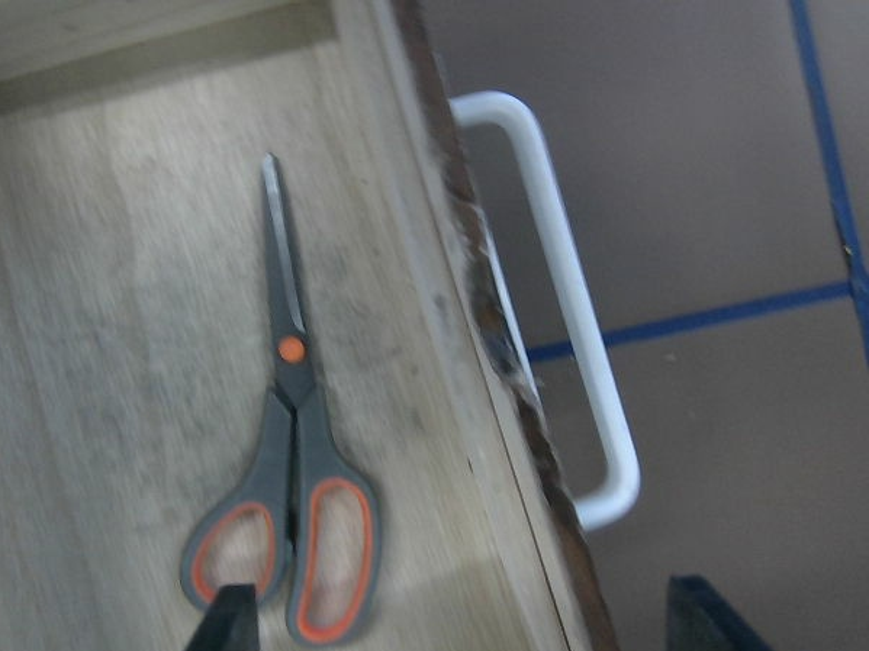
The gripper must shift which way to line up with the scissors, left or right? Answer in JSON.

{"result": "left"}

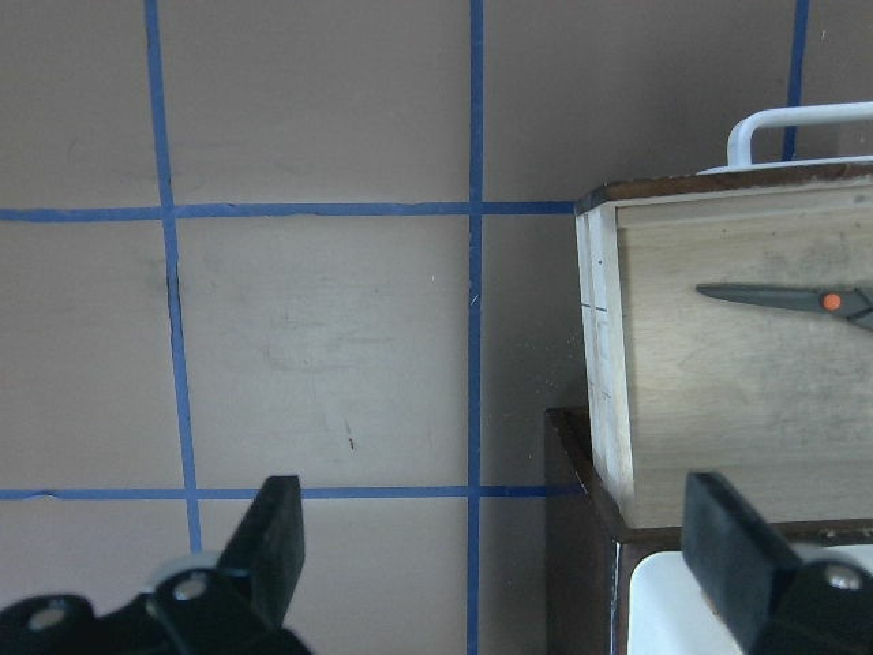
The gripper must shift which way to line up with the scissors, left or right? Answer in JSON.

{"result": "right"}

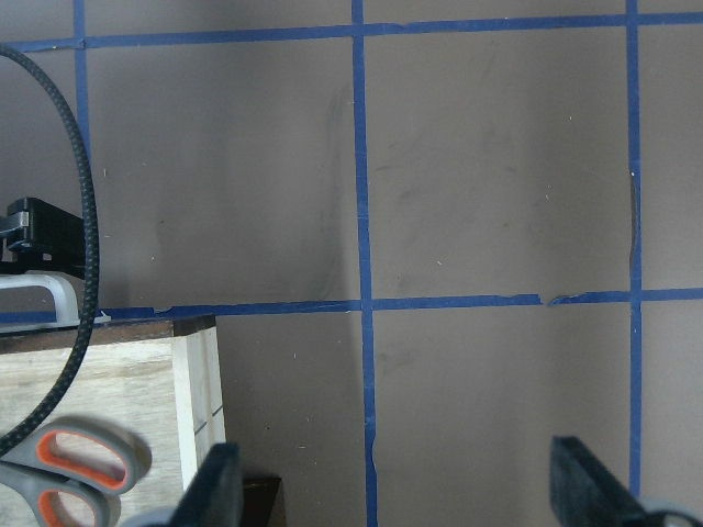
The gripper must shift which way to line up with the scissors, left or right? Answer in JSON.

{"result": "left"}

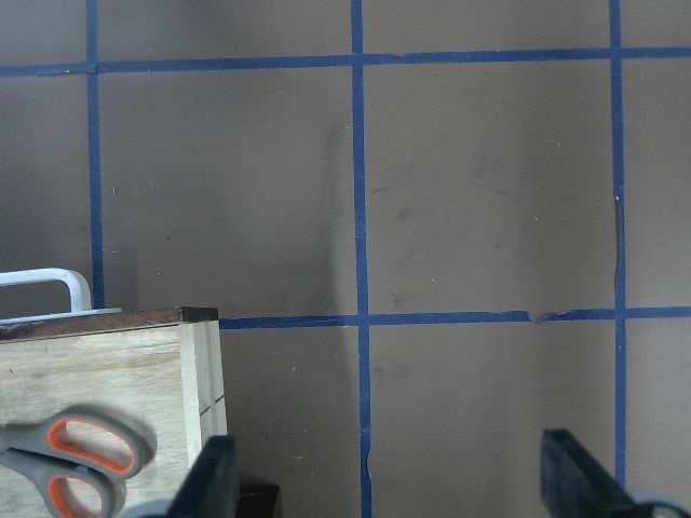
The gripper must shift which way to line up with the scissors, left or right? Answer in JSON.

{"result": "left"}

